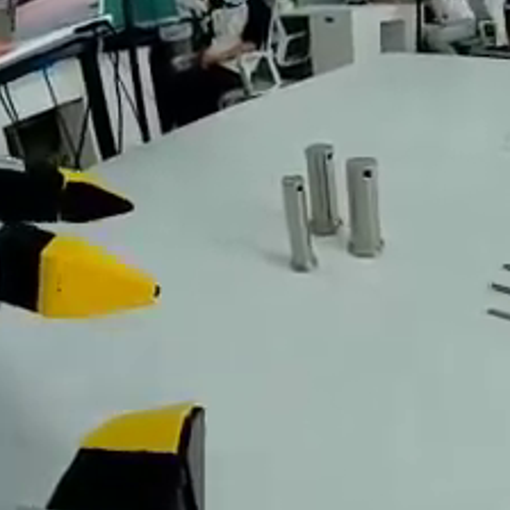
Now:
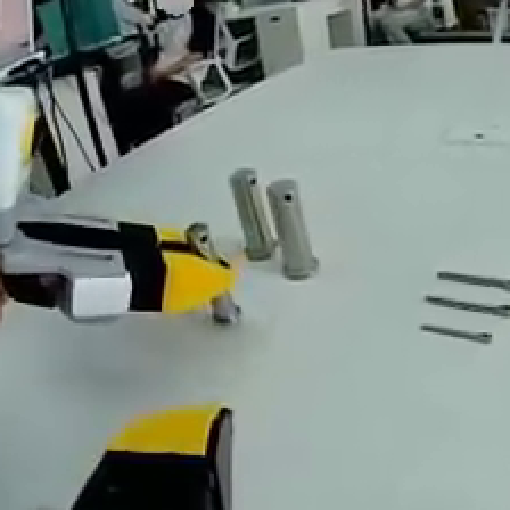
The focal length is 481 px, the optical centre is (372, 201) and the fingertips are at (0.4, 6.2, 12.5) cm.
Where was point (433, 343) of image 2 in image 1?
[497, 327]
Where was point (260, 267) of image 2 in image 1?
[326, 242]
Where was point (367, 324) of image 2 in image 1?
[432, 304]
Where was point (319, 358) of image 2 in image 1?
[385, 332]
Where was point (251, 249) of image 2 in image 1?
[317, 224]
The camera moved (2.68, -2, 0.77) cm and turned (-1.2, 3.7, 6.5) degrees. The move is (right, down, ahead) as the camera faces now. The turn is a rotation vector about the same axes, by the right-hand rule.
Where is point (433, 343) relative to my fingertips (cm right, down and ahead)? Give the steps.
In image 1: (497, 327)
Lens distortion: too large to triangulate
Estimated depth ≈ 25.2 cm
Right of the camera ≈ 3.3 cm
Down from the camera ≈ 7.7 cm
From the fingertips = (right, down, depth) − fingertips = (3.3, 7.7, 25.2) − (0.4, 6.2, 12.5) = (2.9, 1.5, 12.7) cm
Between the fingers? no
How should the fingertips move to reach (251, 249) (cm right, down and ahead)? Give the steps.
In image 1: (317, 224)
Lens distortion: too large to triangulate
Estimated depth ≈ 34.7 cm
Right of the camera ≈ -8.9 cm
Down from the camera ≈ 3.5 cm
From the fingertips = (right, down, depth) − fingertips = (-8.9, 3.5, 34.7) − (0.4, 6.2, 12.5) = (-9.3, -2.7, 22.2) cm
Between the fingers? no
